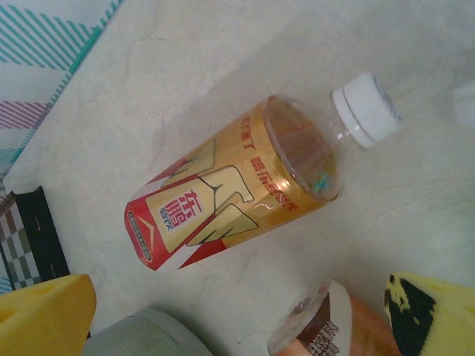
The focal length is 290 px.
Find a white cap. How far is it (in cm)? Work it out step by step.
Position in the image: (364, 107)
Edges: (349, 82), (382, 138)
Size in the image = sqrt((382 - 349)^2 + (138 - 82)^2) = 65 px
Real size ≈ 2.9 cm
Distance = focal length * real size / size in the image = 290 * 2.9 / 65 = 12.9 cm
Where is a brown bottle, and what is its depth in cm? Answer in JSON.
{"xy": [349, 326], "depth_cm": 14.0}
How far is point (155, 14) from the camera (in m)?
0.25
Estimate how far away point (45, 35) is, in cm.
30.9
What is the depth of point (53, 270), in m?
0.46
